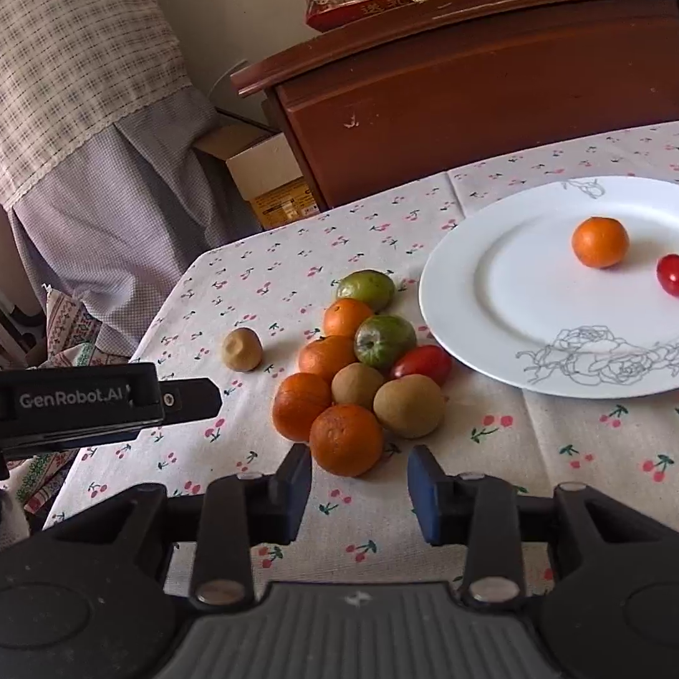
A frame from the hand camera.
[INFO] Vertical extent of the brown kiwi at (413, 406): 23 millimeters.
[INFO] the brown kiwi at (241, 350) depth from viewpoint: 277 millimeters.
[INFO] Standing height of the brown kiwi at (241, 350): 21 millimeters.
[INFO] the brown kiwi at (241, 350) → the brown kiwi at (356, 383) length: 97 millimeters.
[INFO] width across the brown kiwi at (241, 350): 26 millimeters.
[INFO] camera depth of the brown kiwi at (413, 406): 190 millimeters.
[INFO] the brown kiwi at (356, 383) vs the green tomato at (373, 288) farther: The green tomato.
